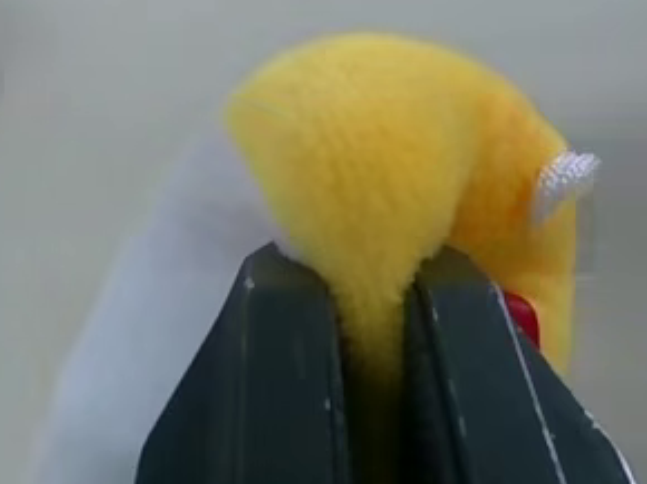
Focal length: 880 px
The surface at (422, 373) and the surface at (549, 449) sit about 1.1 cm from each other.
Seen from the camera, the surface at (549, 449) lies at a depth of 6.4 cm.
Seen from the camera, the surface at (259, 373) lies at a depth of 6.5 cm.
